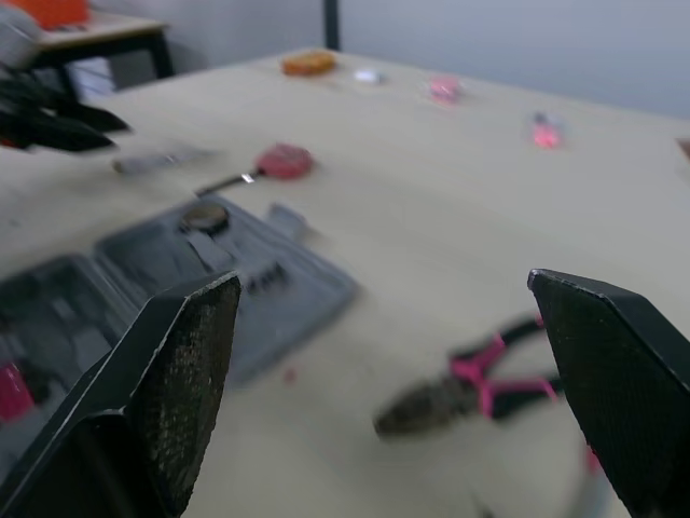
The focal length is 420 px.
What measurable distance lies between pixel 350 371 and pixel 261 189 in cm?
24.1

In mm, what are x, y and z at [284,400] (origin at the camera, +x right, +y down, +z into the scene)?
(-36, 84, 250)

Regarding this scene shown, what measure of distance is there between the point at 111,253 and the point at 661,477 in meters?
0.373

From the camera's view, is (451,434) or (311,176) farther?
(311,176)

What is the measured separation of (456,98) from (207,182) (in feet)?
1.294

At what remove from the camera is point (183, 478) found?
0.223 ft

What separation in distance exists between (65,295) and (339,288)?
8.08 inches

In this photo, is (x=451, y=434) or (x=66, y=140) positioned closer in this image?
(x=451, y=434)

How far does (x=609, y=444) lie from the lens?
0.073 m

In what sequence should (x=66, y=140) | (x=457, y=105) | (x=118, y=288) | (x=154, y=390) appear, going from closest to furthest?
(x=154, y=390) → (x=118, y=288) → (x=66, y=140) → (x=457, y=105)

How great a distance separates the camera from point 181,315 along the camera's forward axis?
2.75 inches

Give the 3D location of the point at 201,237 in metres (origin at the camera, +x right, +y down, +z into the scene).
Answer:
(-0.121, -0.018, 0.355)

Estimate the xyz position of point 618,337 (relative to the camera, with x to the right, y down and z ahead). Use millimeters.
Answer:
(45, 13, 69)

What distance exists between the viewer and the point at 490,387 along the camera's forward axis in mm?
237

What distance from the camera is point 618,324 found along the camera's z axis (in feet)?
0.227

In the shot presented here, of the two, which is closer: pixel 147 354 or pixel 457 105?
pixel 147 354

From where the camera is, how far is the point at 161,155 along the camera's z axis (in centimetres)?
50.4

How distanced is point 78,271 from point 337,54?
71.1 cm

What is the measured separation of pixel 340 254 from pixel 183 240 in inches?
5.24

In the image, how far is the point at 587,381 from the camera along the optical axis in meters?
0.079

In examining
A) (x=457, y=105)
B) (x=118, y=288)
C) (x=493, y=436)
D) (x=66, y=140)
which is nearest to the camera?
(x=493, y=436)

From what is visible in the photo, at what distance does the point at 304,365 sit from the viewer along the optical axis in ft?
0.877

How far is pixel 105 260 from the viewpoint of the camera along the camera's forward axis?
1.110ft
